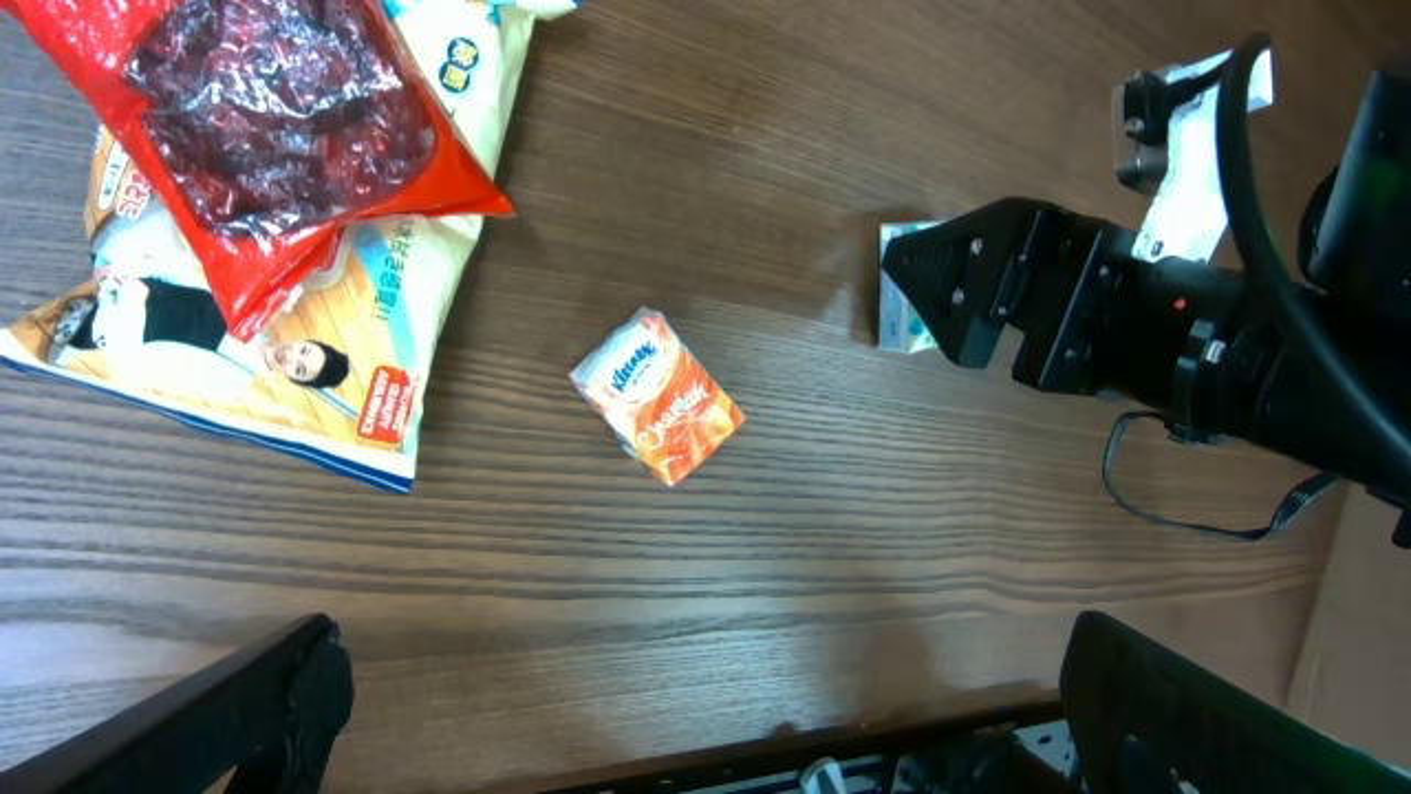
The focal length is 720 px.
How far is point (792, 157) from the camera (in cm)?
37.7
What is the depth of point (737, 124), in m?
0.359
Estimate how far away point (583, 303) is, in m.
0.340
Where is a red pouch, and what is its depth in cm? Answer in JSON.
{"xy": [261, 98], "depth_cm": 22.2}
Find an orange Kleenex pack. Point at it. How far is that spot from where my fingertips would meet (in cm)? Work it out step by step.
Where the fingertips would meet: pixel (700, 652), depth ≈ 9.5 cm
Orange Kleenex pack: pixel (644, 382), depth ≈ 33.0 cm
Ahead = object depth - fingertip depth = 33.0 - 9.5 = 23.5 cm
Right of the fingertips ≈ -2.8 cm
Down from the fingertips ≈ -4.2 cm
Total distance = sqrt(ahead^2 + right^2 + down^2) = sqrt(23.5^2 + (-2.8)^2 + (-4.2)^2) = 24.0 cm
